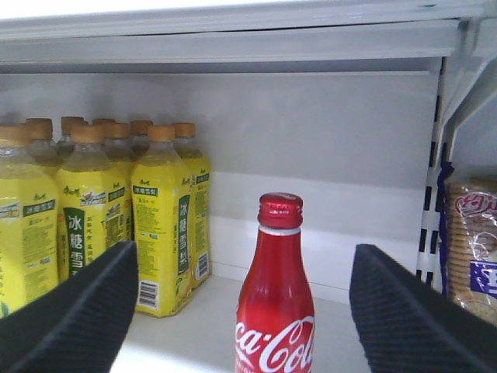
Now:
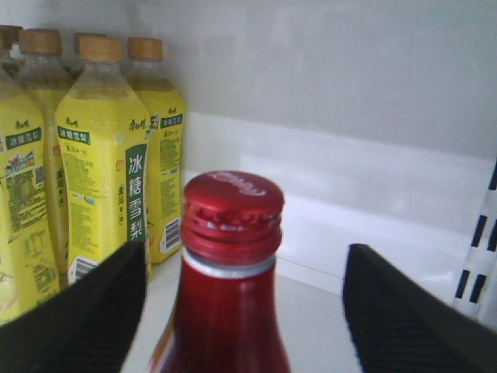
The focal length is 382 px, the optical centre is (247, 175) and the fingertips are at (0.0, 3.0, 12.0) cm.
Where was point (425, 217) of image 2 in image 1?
[387, 234]
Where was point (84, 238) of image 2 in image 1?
[148, 265]
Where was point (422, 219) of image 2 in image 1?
[385, 235]
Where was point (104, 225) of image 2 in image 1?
[164, 253]
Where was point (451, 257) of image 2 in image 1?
[408, 261]
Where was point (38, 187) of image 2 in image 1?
[120, 228]
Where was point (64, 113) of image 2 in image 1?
[139, 177]
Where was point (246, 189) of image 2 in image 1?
[286, 197]
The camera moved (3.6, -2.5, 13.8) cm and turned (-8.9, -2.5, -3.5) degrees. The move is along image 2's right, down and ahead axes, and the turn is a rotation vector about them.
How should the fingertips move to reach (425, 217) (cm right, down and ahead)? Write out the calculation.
Same point in image 1: (387, 234)
Lens distortion: small
Corrected for the turn = (387, 234) rotated by (8.9, 2.5, 3.5) degrees = (402, 184)
Shift in y = 184 − 217 = -33 px
Pixels from centre = 184 − 175 = 9 px
Depth = (focal length × move down − pixels from centre × move ahead) / shift = (382 × (-2.5) − 9 × 13.8) / (-33) = (-955 − 124.2) / (-33) = -1079.2 / (-33) = 32.7 cm
Right of the camera = (x − centre x) × depth / focal length = (425 − 247) × 32.7 / 382 = 15.2 cm
Down from the camera = (y − centre y) × depth / focal length = (217 − 175) × 32.7 / 382 = 3.6 cm
Offset = (right, down, depth) − fingertips = (15.2, 3.6, 32.7) − (0.0, 3.0, 12.0) = (15.2, 0.6, 20.7) cm
Would closing now pinch that exact spot? no
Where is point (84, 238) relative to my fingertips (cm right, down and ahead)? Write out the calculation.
Same point in image 1: (148, 265)
Lens distortion: small
Corrected for the turn = (148, 265) rotated by (8.9, 2.5, 3.5) degrees = (164, 198)
Shift in x = 164 − 84 = 80 px
Pixels from centre = 164 − 247 = -83 px
Depth = (focal length × move right − pixels from centre × move ahead) / shift = (382 × 3.6 − (-83) × 13.8) / 80 = (1375.2 − (-1145.4)) / 80 = 2520.6 / 80 = 31.5 cm
Right of the camera = (x − centre x) × depth / focal length = (84 − 247) × 31.5 / 382 = -13.4 cm
Down from the camera = (y − centre y) × depth / focal length = (238 − 175) × 31.5 / 382 = 5.2 cm
Offset = (right, down, depth) − fingertips = (-13.4, 5.2, 31.5) − (0.0, 3.0, 12.0) = (-13.4, 2.2, 19.5) cm
Would closing now pinch that exact spot? no
